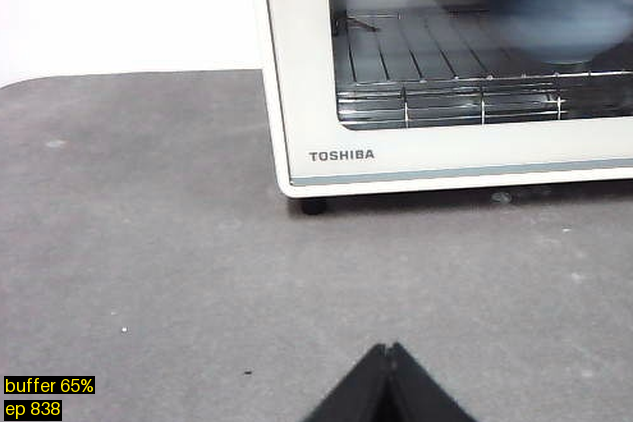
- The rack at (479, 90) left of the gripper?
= No.
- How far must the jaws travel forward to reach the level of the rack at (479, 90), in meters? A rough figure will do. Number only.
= 0.26
